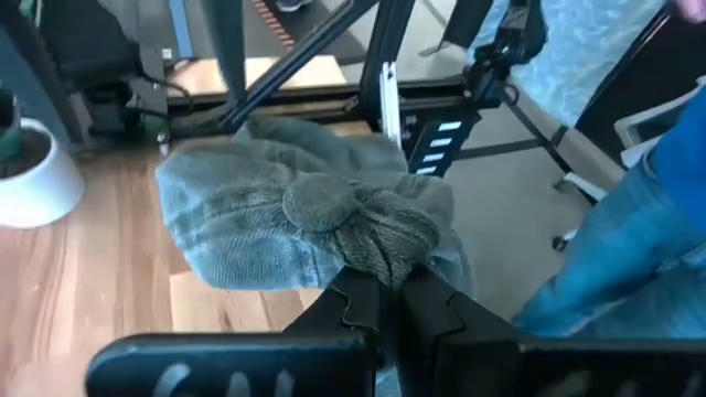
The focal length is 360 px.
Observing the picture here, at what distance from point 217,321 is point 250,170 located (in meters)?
0.312

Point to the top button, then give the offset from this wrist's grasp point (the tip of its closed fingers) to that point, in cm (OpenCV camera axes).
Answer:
(318, 201), offset (-2.1, -1.9, -0.3)

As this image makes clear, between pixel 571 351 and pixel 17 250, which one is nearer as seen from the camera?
pixel 571 351

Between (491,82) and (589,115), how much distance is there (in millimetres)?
1862

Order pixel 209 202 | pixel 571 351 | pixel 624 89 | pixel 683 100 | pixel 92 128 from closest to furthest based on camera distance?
pixel 571 351
pixel 209 202
pixel 92 128
pixel 683 100
pixel 624 89

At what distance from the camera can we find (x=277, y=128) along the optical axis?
0.477 metres

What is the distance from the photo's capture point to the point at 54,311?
35.9 centimetres

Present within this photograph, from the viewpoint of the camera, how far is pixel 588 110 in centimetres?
210.3

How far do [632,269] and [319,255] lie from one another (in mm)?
859

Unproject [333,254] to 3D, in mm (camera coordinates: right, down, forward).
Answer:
(-6, 14, 100)

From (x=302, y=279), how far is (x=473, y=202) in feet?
5.569

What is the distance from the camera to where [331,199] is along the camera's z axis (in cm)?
10.7

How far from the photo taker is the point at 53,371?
1.083ft

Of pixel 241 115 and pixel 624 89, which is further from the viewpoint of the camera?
pixel 624 89

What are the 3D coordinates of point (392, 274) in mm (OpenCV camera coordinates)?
(9, 17, 86)

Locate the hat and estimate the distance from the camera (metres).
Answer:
[287, 215], 0.108 metres

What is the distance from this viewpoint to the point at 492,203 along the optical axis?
173.3 cm

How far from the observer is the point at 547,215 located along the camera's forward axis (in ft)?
5.740

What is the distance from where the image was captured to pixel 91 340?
35.1 centimetres
